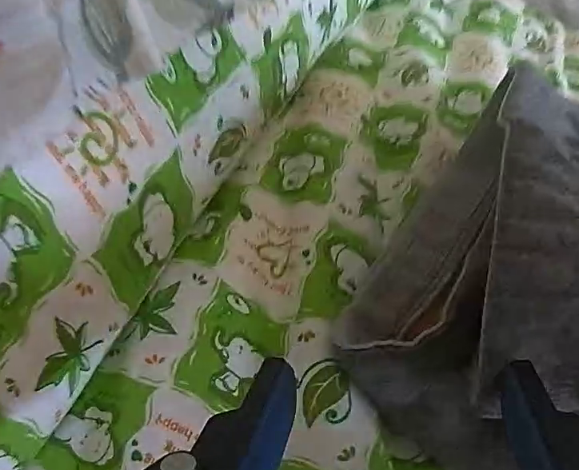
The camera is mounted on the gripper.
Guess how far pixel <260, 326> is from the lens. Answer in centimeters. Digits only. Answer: 17.4
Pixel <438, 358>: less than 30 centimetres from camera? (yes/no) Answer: Yes
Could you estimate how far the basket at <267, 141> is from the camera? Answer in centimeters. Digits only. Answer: Not in this picture
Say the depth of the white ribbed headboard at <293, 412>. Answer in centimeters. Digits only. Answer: Not in this picture
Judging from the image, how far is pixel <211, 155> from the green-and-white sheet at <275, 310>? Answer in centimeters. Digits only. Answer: 6.0
